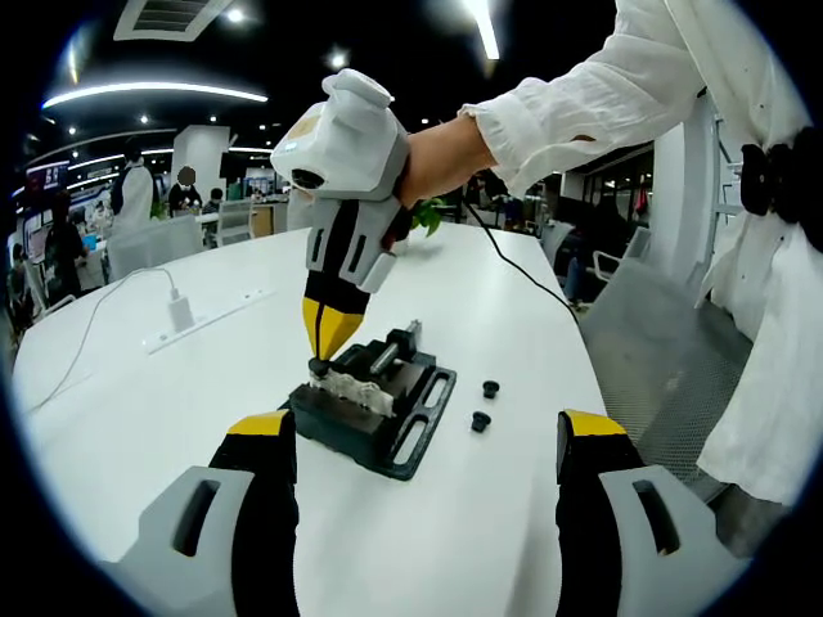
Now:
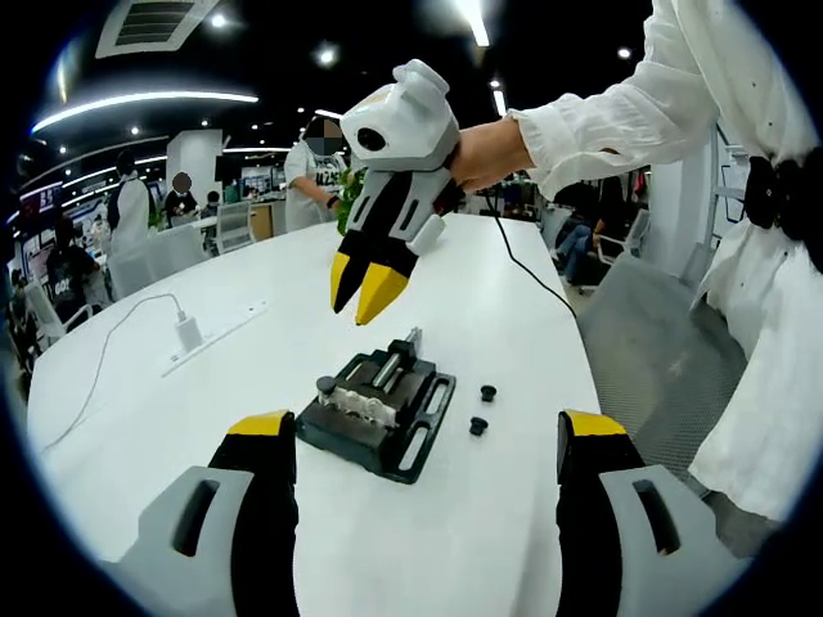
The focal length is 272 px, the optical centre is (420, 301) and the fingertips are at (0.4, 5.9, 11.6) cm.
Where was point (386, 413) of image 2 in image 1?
[382, 400]
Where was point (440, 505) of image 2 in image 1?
[438, 499]
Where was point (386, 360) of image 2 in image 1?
[384, 349]
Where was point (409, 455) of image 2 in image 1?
[406, 448]
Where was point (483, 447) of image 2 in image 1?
[485, 443]
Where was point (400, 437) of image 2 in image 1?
[396, 428]
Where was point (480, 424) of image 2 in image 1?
[482, 419]
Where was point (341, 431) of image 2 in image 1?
[333, 416]
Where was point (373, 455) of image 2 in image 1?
[367, 442]
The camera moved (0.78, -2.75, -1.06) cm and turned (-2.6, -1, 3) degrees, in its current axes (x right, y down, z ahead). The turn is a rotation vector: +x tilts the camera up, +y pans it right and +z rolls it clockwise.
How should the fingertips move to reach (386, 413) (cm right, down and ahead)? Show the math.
Match in image 1: (382, 400)
Lens distortion: too large to triangulate
Depth by eye ≈ 22.1 cm
Right of the camera ≈ -3.0 cm
Down from the camera ≈ 9.8 cm
Offset = (right, down, depth) − fingertips = (-3.0, 9.8, 22.1) − (0.4, 5.9, 11.6) = (-3.4, 3.9, 10.5) cm
Between the fingers? no
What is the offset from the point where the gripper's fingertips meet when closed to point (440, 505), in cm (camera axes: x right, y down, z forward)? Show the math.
Match in image 1: (438, 499)
Lens distortion: too large to triangulate
Depth by eye ≈ 17.6 cm
Right of the camera ≈ 1.6 cm
Down from the camera ≈ 16.8 cm
Offset = (right, down, depth) − fingertips = (1.6, 16.8, 17.6) − (0.4, 5.9, 11.6) = (1.2, 10.9, 6.0) cm
Between the fingers? no
